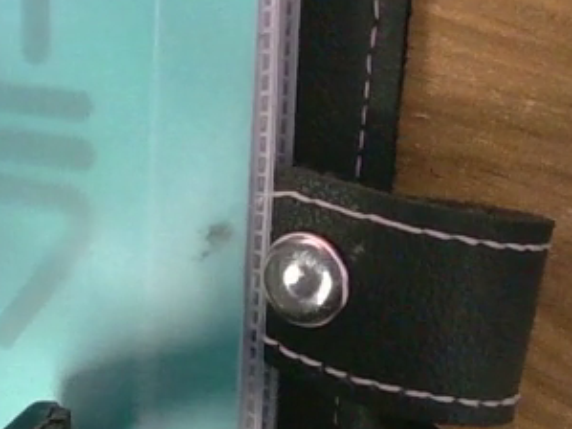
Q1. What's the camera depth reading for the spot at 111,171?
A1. 3.4 inches

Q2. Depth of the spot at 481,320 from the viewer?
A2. 3.0 inches

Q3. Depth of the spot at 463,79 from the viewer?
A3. 3.5 inches

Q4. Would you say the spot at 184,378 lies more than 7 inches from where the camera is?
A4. nope

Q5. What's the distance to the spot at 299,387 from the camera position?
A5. 3.7 inches

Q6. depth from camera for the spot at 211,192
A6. 3.3 inches

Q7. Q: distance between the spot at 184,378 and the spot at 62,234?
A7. 0.9 inches

